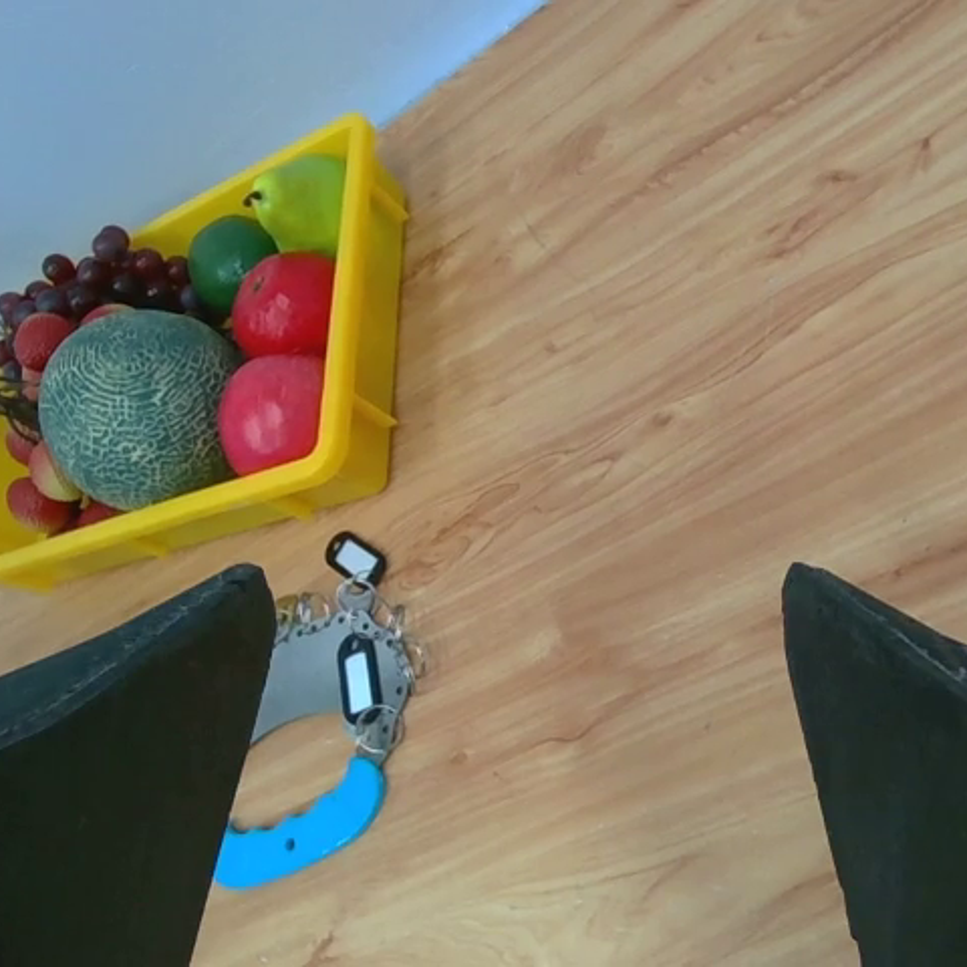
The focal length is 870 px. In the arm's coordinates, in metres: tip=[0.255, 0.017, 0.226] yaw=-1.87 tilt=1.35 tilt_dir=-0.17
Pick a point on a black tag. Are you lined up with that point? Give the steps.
Black tag: at (357, 677)
Going straight down, the gripper lands at: (817, 745)
Offset right in the picture ≈ -0.223 m
Offset up in the picture ≈ 0.048 m
Picture right, in the arm's axes = (cos(yaw), sin(yaw)) = (cos(-1.87), sin(-1.87)) = (-0.295, -0.956)
Picture up, in the arm's axes = (-sin(yaw), cos(yaw)) = (0.956, -0.295)
Move = offset right * picture right + offset up * picture up = -0.223 * (-0.295, -0.956) + 0.048 * (0.956, -0.295) = (0.112, 0.199) m
Goal = tip + move = (0.255, 0.017) + (0.112, 0.199) = (0.367, 0.216) m
Distance to move = sqrt(0.112^2 + 0.199^2) = 0.228 m
Lined up (within 0.02 m)? 0.228 >= 0.02, so no
